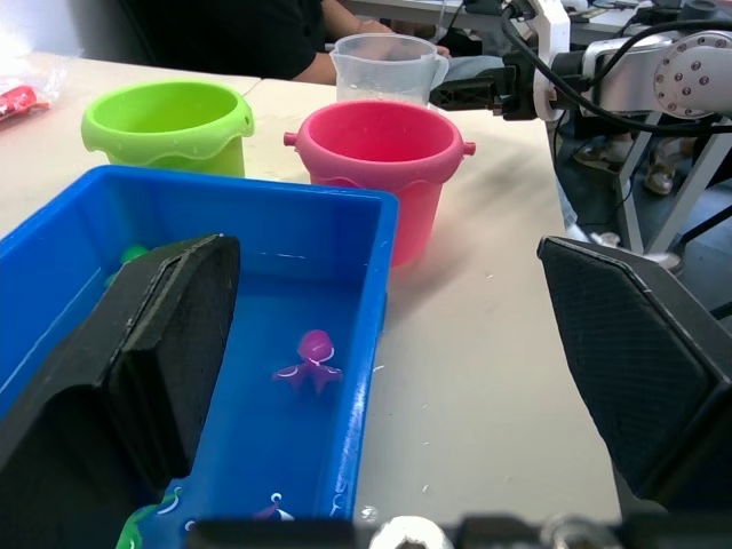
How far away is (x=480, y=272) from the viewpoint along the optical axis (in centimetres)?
35.2

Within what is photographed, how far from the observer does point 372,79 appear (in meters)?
0.44

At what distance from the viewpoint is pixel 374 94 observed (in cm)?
45.0

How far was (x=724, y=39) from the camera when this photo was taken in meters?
0.31

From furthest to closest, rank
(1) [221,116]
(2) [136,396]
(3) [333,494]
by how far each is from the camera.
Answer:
(1) [221,116]
(3) [333,494]
(2) [136,396]

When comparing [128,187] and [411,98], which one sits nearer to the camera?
[128,187]

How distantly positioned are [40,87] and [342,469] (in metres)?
0.67

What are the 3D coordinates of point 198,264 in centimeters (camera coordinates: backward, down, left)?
(-7.3, -0.1, 2.7)

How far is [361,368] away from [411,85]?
0.34 meters

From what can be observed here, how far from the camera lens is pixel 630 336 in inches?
2.67

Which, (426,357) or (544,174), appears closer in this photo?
(426,357)

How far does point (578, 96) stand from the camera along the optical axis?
37.8cm

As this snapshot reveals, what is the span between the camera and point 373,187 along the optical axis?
290mm

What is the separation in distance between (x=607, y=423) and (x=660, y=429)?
0.01 meters

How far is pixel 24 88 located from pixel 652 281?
67.5cm

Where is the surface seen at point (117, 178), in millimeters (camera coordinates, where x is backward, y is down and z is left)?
(-285, -58, 156)

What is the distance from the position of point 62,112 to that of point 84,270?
15.80 inches

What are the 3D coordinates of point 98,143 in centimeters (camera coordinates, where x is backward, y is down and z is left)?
(-29.9, -8.4, 17.7)

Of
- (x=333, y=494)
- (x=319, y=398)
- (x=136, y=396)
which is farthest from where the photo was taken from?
(x=319, y=398)

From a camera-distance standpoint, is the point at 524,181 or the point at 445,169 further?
the point at 524,181

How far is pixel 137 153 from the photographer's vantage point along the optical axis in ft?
0.98

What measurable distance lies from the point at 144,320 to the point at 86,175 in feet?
0.87

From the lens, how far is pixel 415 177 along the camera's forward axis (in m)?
0.29
